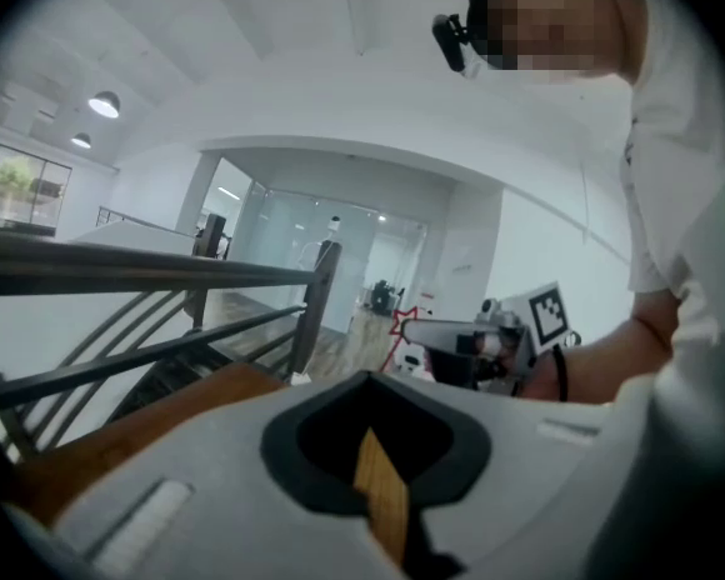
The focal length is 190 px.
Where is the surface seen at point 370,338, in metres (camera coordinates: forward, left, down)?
(3.566, -0.157, 0.927)

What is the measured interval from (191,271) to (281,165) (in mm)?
3780

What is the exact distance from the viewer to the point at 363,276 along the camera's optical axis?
3456 mm

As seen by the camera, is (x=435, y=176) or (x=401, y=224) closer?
(x=435, y=176)

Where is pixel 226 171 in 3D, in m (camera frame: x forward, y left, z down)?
(4.485, 4.247, -3.670)

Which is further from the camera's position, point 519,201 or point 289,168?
point 289,168

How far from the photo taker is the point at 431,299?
264.2 centimetres

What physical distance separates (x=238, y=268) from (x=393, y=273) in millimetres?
3586

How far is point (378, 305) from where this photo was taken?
415.0 centimetres

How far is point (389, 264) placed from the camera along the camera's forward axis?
3.917 meters

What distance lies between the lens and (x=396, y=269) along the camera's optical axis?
3921mm

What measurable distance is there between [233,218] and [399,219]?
6028 mm

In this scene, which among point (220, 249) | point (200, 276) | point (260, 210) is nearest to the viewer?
point (200, 276)

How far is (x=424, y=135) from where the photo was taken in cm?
124.7

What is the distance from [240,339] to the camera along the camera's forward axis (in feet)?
6.265

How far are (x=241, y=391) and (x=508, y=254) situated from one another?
1.823 metres

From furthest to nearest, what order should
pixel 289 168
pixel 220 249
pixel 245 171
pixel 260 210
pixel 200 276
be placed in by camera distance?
pixel 220 249
pixel 260 210
pixel 289 168
pixel 245 171
pixel 200 276

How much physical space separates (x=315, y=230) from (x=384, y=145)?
242.0cm

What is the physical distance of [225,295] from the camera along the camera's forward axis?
10.101 ft

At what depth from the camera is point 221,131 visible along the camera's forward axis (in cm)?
143.3

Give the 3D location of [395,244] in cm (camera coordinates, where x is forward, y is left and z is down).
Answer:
(384.4, -69.7, -95.5)

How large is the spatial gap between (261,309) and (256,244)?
57.90 inches

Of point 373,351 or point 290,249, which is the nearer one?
point 373,351
